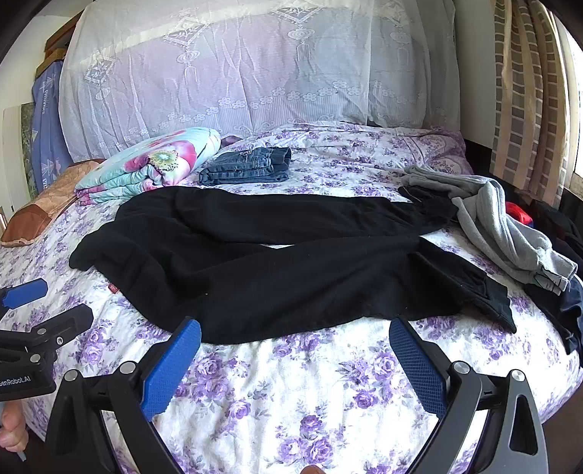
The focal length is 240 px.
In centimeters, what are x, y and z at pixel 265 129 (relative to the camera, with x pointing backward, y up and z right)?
(-85.3, 42.1, -10.3)

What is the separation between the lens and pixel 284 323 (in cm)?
21.5

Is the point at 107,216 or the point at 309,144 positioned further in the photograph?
the point at 309,144

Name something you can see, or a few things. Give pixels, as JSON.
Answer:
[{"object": "grey garment", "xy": [504, 225]}, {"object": "curtain", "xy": [531, 88]}, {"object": "lace-covered headboard", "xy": [256, 69]}]

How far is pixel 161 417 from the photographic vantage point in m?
0.131

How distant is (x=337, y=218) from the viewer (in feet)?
1.348

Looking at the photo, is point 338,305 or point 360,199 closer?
point 338,305

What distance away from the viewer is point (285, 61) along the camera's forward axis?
2.294 feet

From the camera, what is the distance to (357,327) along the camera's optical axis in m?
0.213

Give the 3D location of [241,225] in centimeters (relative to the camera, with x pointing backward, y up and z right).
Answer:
(-38.0, 1.9, -8.2)

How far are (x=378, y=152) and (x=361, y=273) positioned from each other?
1.898ft

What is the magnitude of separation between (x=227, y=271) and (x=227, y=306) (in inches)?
1.54

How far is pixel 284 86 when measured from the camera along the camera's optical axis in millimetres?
752

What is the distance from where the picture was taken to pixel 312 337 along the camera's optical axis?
0.206 meters

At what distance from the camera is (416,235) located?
33.5 centimetres

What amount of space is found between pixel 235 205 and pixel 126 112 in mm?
860

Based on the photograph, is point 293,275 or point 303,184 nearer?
point 293,275

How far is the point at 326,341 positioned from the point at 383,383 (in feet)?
0.219
